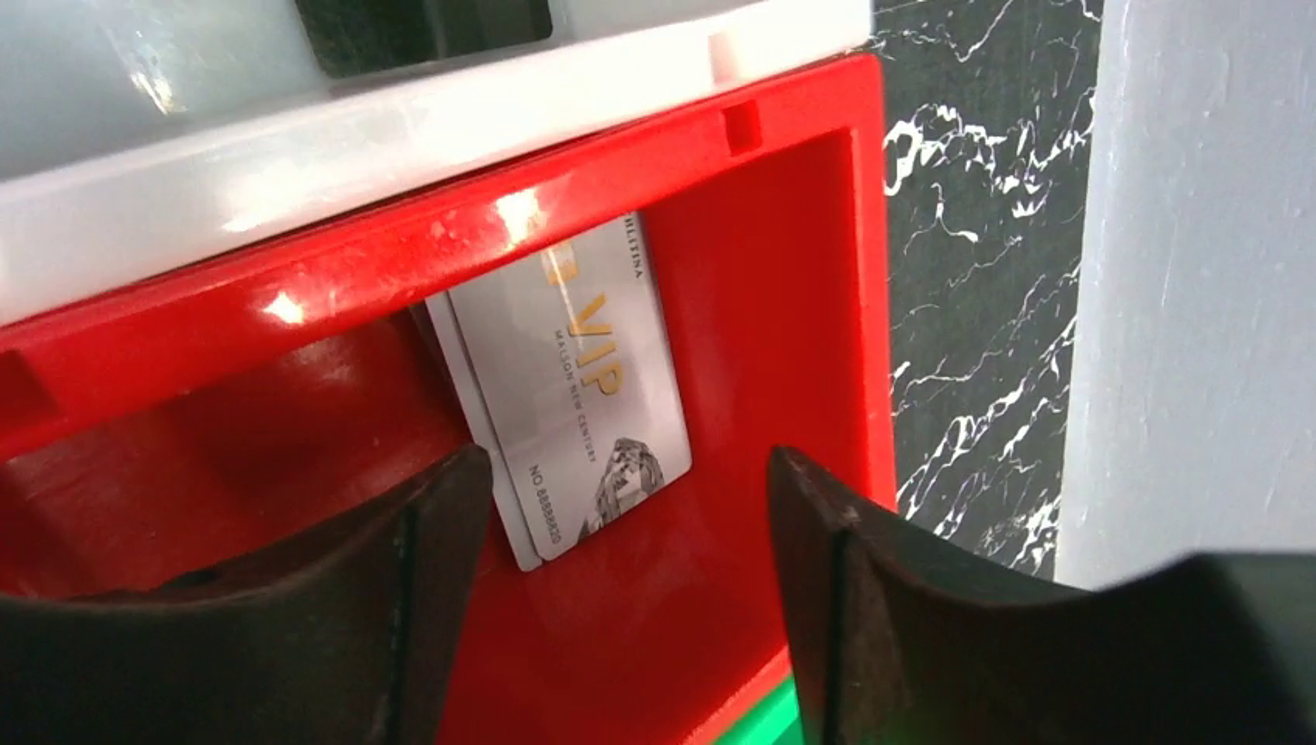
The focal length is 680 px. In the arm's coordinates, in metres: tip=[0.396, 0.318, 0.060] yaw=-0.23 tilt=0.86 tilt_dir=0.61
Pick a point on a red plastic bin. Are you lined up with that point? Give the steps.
Red plastic bin: at (211, 418)
Where the gripper would land if it went straight down: (556, 424)
Offset right in the picture ~ -0.071 m
Offset up in the picture ~ 0.014 m
Picture right, in the arm's axes = (cos(yaw), sin(yaw)) = (cos(-0.23), sin(-0.23)) = (0.974, -0.228)
Picture up, in the arm's axes = (-sin(yaw), cos(yaw)) = (0.228, 0.974)
Move = offset right * picture right + offset up * picture up = -0.071 * (0.974, -0.228) + 0.014 * (0.228, 0.974) = (-0.066, 0.030) m
Target = tip + move = (0.396, 0.318) + (-0.066, 0.030) = (0.330, 0.348) m
Distance to move = sqrt((-0.066)**2 + 0.030**2) = 0.072 m
Lined up (within 0.02 m)? 0.072 >= 0.02, so no
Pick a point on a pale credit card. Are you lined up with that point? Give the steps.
Pale credit card: at (550, 332)
Where the gripper would land if it went straight down: (556, 424)
Offset right in the picture ~ -0.001 m
Offset up in the picture ~ 0.025 m
Picture right, in the arm's axes = (cos(yaw), sin(yaw)) = (cos(-0.23), sin(-0.23)) = (0.974, -0.228)
Picture up, in the arm's axes = (-sin(yaw), cos(yaw)) = (0.228, 0.974)
Move = offset right * picture right + offset up * picture up = -0.001 * (0.974, -0.228) + 0.025 * (0.228, 0.974) = (0.005, 0.025) m
Target = tip + move = (0.396, 0.318) + (0.005, 0.025) = (0.401, 0.343) m
Distance to move = sqrt(0.005**2 + 0.025**2) = 0.025 m
Lined up (within 0.02 m)? 0.025 >= 0.02, so no
